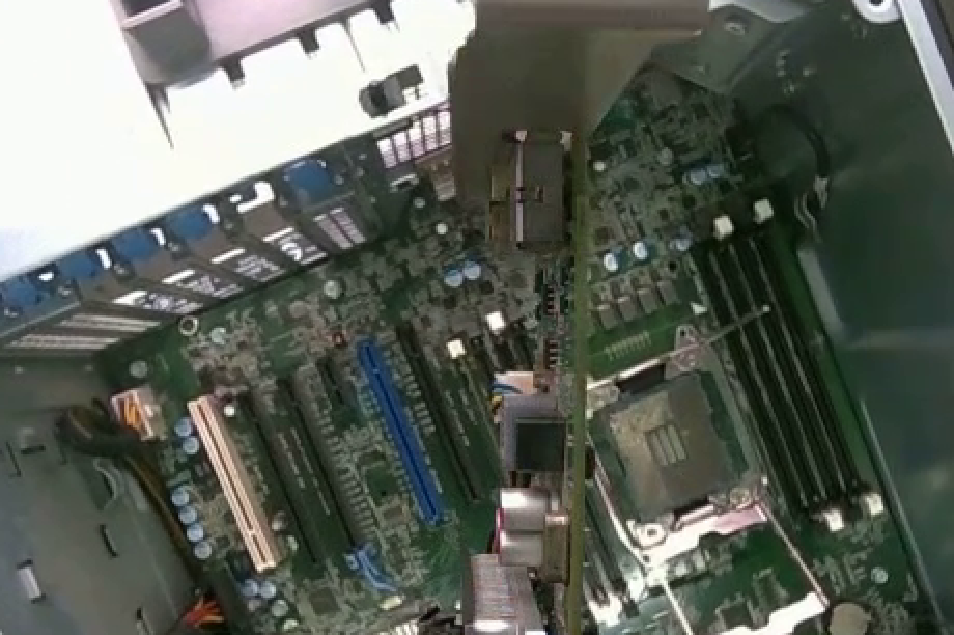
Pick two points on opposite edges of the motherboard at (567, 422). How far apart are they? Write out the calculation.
Physical span ~ 31.8 cm
Edge pixels: (191, 550), (821, 337)
Apparent span = sqrt((821 - 191)**2 + (550 - 337)**2) = 665 px
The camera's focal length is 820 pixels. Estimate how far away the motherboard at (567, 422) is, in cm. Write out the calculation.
Distance from the camera = focal length * physical span / apparent span = 820 * 31.8 / 665 = 39.2 cm
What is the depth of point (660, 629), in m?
0.40
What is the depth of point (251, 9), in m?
0.40
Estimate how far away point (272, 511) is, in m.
0.39
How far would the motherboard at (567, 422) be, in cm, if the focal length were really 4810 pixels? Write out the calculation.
Distance from the camera = focal length * physical span / apparent span = 4810 * 31.8 / 665 = 230.0 cm
